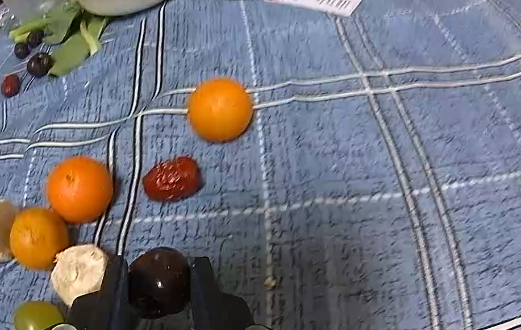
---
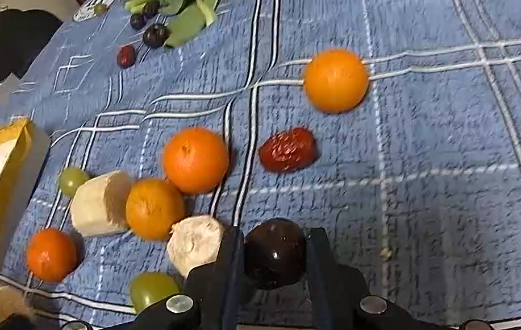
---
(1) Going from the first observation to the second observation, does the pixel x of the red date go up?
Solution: Yes
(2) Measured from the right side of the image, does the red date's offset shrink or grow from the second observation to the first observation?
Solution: Grow
